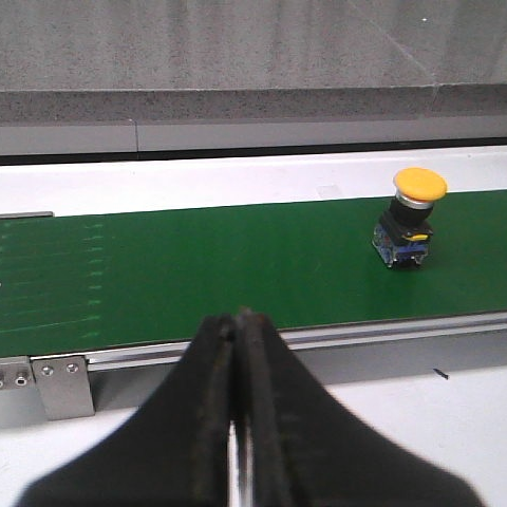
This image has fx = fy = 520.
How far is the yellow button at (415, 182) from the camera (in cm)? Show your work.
Actual span ≈ 3.6 cm
Opposite edges: (394, 180), (446, 187)
Apparent span = √((446 - 394)² + (187 - 180)²) = 52 px
Depth = focal length × actual span / apparent span = 520 × 3.6 / 52 = 36.0 cm
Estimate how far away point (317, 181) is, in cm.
64.0
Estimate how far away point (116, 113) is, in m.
0.609
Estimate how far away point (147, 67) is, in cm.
64.3
